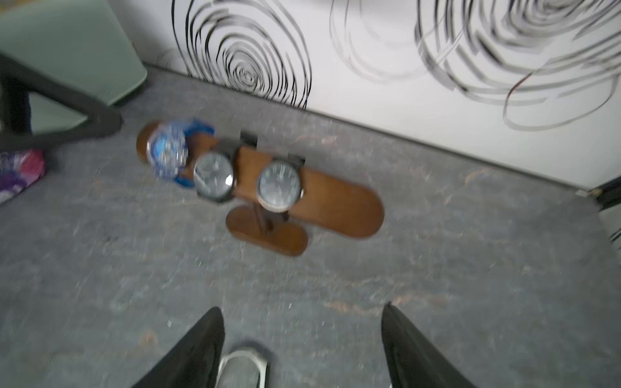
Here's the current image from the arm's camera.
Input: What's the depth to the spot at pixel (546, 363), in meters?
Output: 0.273 m
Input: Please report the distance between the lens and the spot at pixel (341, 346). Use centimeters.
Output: 26.9 cm
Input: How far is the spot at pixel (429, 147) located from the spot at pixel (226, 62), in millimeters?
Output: 475 mm
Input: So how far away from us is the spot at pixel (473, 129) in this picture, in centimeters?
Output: 42.6 cm
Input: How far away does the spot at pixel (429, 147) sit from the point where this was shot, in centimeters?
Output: 45.3 cm
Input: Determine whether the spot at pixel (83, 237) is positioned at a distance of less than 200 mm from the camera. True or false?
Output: False
